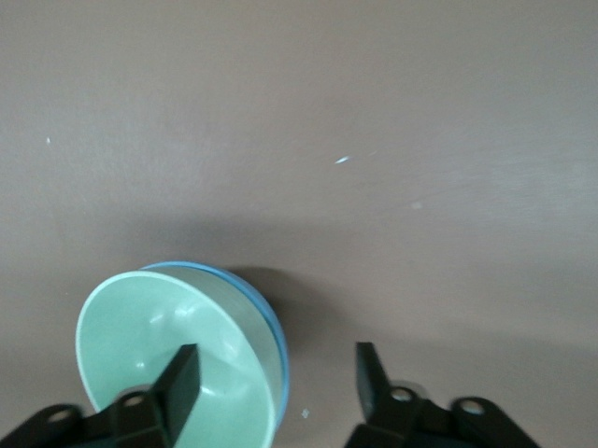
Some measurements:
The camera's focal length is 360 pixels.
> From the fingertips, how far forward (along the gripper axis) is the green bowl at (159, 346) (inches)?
3.0 inches.
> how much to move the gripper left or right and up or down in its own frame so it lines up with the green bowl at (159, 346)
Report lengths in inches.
3.3 inches left / 1.2 inches down.
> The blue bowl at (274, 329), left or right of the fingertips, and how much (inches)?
0.2 inches left.
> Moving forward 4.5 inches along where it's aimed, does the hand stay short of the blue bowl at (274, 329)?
Nope.
